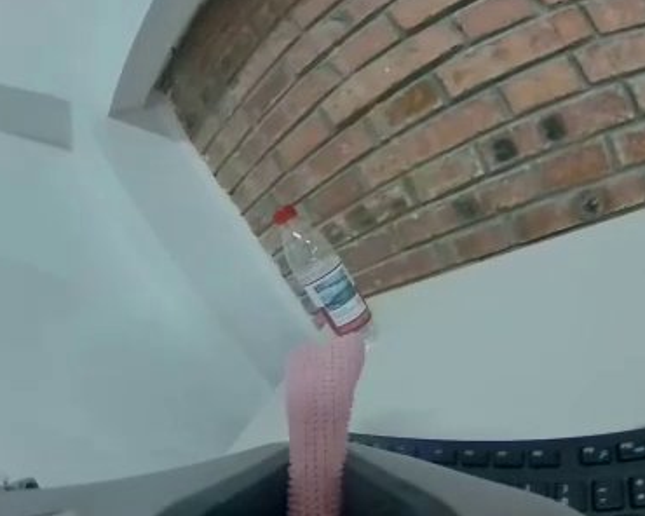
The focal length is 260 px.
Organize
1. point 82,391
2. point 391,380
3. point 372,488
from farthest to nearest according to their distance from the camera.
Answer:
1. point 82,391
2. point 391,380
3. point 372,488

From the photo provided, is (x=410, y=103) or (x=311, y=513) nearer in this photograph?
(x=311, y=513)

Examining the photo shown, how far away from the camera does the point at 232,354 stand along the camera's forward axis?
50.6cm

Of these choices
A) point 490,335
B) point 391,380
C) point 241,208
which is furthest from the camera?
point 241,208

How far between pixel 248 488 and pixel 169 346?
0.508 meters

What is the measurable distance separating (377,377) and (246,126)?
523 mm

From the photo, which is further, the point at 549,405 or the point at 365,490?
the point at 549,405

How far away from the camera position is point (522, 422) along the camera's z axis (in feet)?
0.451

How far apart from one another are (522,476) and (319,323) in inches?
22.92

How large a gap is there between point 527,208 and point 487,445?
362mm

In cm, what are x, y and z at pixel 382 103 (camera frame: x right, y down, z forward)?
(9.2, -24.3, 39.6)

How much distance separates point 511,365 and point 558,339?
51mm

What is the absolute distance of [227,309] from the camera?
0.533 m

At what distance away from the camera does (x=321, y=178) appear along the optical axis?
495 millimetres

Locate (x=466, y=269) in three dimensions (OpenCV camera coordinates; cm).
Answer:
(23.8, 1.2, 41.0)

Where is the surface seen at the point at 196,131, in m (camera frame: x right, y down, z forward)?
(-0.294, -0.311, 0.589)

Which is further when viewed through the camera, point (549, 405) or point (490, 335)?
point (490, 335)

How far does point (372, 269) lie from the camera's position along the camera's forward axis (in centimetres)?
51.7

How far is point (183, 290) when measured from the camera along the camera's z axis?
49.2cm

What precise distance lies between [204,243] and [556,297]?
60.3cm

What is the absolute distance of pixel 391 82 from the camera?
376 mm

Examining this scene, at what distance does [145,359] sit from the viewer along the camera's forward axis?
0.447m

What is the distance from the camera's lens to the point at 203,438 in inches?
17.53
